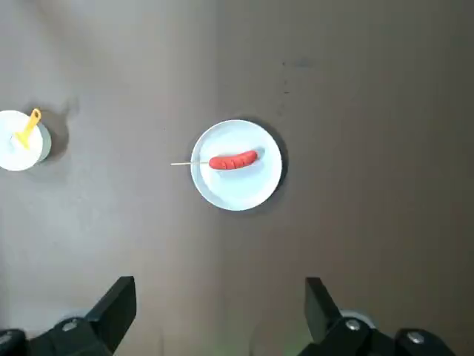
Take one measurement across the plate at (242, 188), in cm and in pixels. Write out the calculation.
Actual span: about 18.5 cm
Opposite edges: (236, 119), (236, 210)
Span in pixels = 210 - 119 = 91 px
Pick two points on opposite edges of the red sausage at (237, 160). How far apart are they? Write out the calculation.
Actual span: about 9.6 cm
Opposite edges: (210, 165), (257, 157)
Span in pixels = sqrt((257 - 210)^2 + (165 - 157)^2) = 48 px
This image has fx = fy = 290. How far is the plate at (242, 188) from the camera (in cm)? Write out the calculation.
Distance from the camera = focal length * actual span / span in pixels = 290 * 18.5 / 91 = 59.0 cm
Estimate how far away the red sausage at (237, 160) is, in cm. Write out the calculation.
Distance from the camera = focal length * actual span / span in pixels = 290 * 9.6 / 48 = 58.0 cm
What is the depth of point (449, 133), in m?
0.573
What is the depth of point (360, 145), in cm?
58.4
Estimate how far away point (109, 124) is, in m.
0.597
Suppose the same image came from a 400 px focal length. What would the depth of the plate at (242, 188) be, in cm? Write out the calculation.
Distance from the camera = focal length * actual span / span in pixels = 400 * 18.5 / 91 = 81.3 cm
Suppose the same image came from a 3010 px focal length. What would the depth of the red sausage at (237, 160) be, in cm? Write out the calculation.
Distance from the camera = focal length * actual span / span in pixels = 3010 * 9.6 / 48 = 602.0 cm
